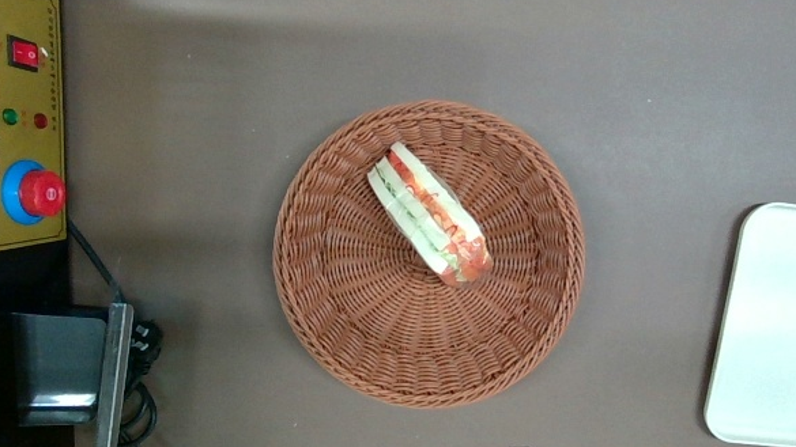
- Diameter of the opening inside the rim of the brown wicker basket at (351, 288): 276 mm
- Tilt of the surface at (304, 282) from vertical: 34 degrees
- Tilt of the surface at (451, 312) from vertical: 89 degrees
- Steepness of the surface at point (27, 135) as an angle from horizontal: 88 degrees
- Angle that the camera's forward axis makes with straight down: 6 degrees
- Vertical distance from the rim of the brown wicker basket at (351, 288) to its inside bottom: 45 mm
